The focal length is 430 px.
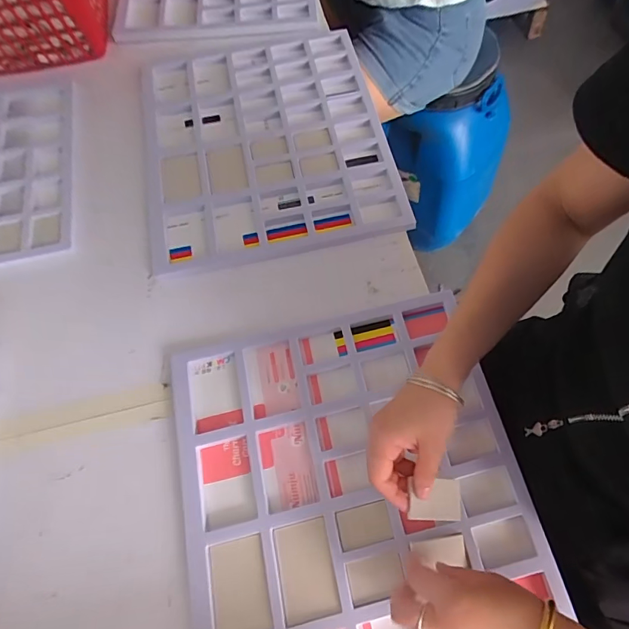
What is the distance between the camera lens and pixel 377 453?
0.37m

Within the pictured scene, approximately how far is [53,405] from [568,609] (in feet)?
1.91

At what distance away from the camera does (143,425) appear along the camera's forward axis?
516 millimetres

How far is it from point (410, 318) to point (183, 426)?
0.972ft

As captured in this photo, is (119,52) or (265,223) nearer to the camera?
(265,223)

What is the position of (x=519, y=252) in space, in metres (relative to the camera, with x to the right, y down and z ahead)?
(0.188, -0.054, 0.374)

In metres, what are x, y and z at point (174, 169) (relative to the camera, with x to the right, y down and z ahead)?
(-0.191, -0.200, 0.693)

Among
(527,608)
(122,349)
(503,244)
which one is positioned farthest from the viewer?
(122,349)

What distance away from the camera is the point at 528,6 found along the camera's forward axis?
1.71 meters

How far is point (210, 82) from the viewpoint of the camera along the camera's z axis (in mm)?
800

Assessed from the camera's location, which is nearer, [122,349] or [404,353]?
[404,353]

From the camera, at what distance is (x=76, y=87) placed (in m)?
0.78

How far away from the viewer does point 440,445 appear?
14.13 inches

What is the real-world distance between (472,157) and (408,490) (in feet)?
3.14

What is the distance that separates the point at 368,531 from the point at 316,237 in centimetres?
37.3

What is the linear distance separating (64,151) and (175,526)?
57.9 centimetres

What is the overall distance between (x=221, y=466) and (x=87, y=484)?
0.14 m

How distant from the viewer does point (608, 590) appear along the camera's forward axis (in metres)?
0.35

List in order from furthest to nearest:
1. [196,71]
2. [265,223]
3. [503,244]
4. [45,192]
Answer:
[196,71] > [45,192] > [265,223] > [503,244]

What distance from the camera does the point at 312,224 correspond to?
0.61 metres

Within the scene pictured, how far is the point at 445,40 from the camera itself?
0.87 meters

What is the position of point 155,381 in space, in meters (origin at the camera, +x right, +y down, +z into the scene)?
(-0.179, 0.084, 0.535)
